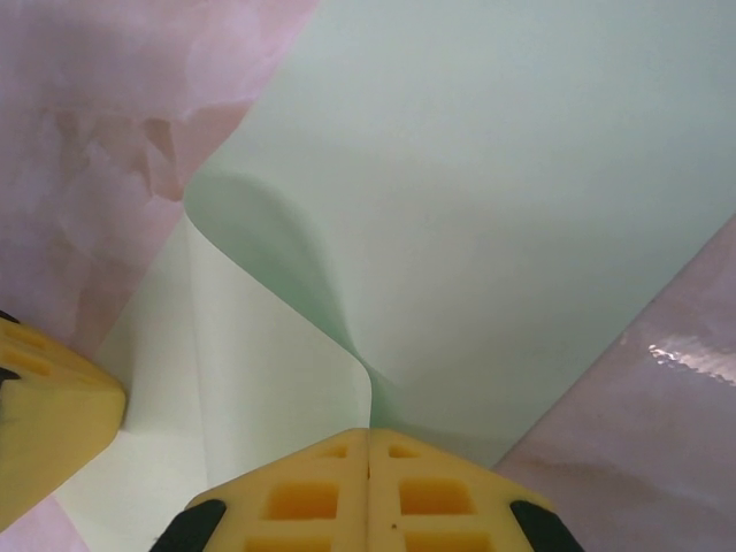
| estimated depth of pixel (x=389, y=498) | 6.4 cm |
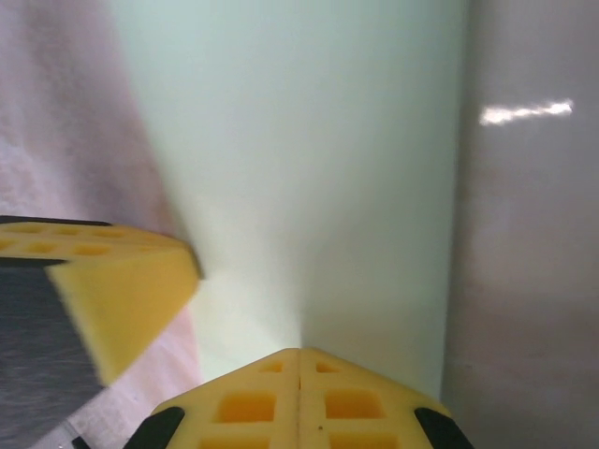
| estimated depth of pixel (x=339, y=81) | 6.5 cm |
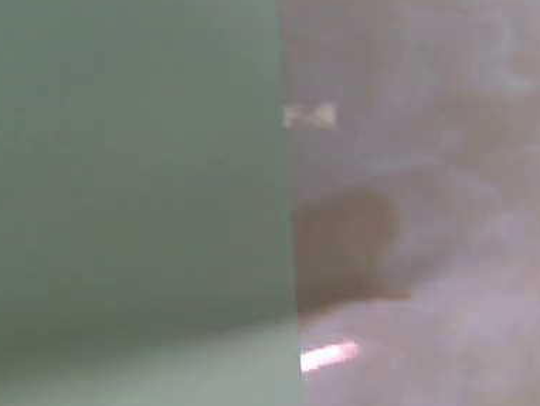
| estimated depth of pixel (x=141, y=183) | 9.4 cm |
